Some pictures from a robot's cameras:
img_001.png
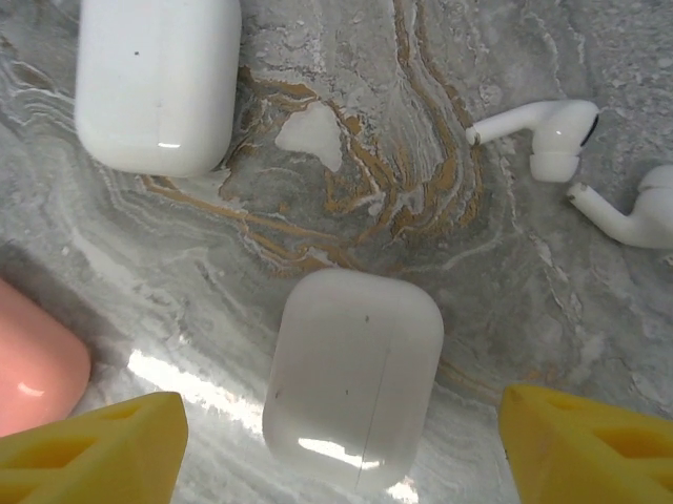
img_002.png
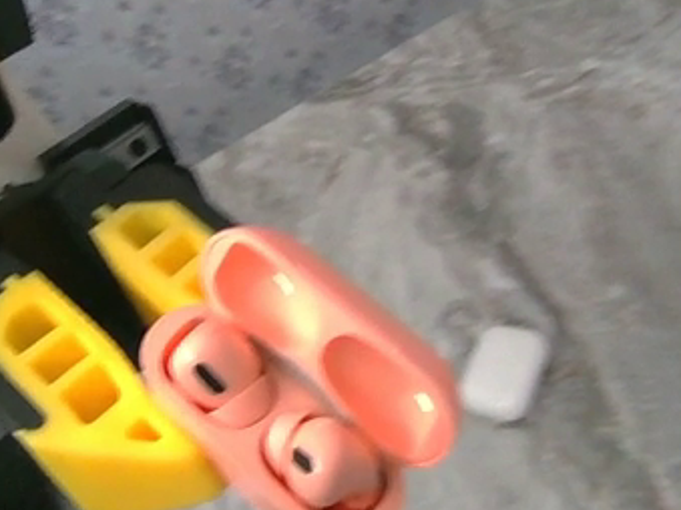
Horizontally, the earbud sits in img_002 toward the left.
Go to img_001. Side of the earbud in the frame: right.
